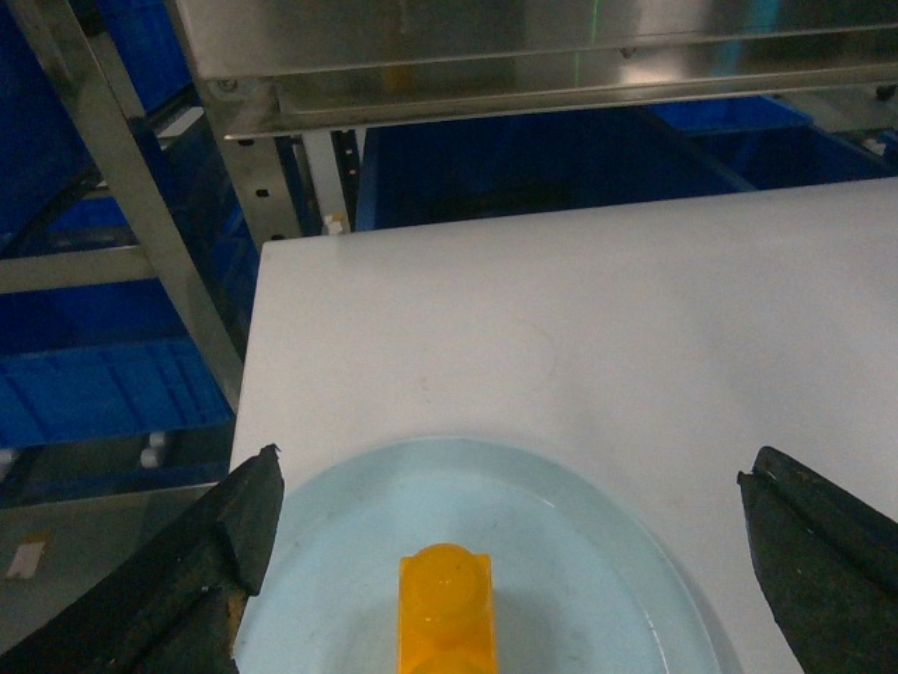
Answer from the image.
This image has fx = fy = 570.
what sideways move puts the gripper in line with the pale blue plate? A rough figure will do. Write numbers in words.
Six centimetres right.
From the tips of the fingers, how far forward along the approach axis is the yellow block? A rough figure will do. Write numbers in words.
Three centimetres.
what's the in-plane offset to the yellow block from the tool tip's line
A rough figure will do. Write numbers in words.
One centimetre left, eight centimetres down.
